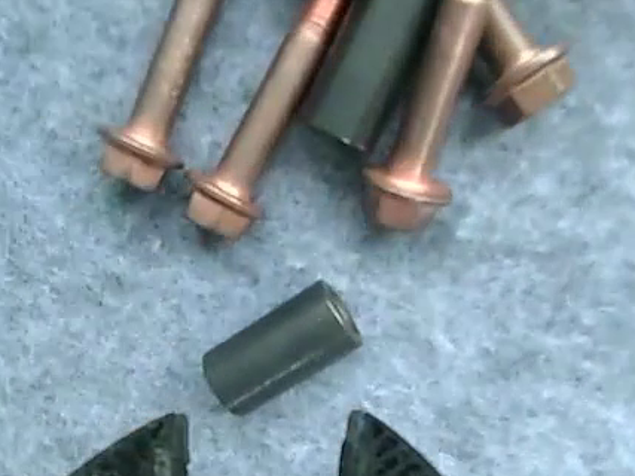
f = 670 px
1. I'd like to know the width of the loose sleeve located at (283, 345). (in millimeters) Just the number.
17
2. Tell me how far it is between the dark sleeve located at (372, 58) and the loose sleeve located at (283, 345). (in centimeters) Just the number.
6.2
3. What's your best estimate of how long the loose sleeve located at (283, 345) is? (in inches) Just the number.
1.4
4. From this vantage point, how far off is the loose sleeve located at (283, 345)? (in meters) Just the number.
0.150
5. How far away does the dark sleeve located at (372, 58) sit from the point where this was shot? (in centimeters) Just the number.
13.2
